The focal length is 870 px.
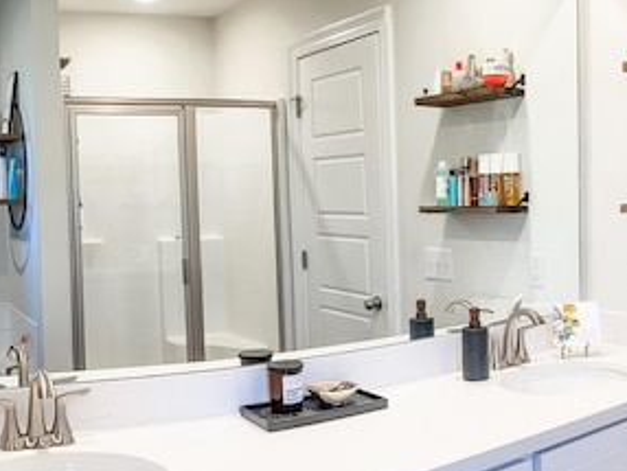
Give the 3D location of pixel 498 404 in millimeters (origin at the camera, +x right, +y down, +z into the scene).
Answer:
(446, 408, 2084)

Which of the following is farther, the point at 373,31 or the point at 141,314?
the point at 373,31

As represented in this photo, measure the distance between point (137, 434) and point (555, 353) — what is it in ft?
4.65

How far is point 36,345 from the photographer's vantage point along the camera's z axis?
5.94 feet

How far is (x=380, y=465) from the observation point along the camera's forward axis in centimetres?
159

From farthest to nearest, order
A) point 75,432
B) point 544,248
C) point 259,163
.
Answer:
point 544,248 > point 259,163 > point 75,432

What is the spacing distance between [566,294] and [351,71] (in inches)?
41.7

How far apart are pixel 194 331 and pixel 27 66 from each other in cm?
68

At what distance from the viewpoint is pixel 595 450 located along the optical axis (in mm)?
1971

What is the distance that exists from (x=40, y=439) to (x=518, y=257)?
1592 millimetres

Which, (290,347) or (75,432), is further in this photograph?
(290,347)

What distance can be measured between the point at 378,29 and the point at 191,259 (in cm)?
84

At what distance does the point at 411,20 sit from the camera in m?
2.48

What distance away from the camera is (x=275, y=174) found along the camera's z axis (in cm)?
220

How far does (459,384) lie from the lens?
233cm

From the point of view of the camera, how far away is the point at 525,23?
108 inches

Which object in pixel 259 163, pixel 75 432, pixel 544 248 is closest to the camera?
pixel 75 432

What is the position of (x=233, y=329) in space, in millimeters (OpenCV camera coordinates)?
(-192, 227, 2076)

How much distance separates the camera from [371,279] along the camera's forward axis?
238cm

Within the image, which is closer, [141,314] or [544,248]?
[141,314]

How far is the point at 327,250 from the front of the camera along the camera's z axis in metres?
2.29

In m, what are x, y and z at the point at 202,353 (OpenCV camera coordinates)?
(-0.26, 0.28, 2.02)

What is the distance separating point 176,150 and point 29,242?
40 cm
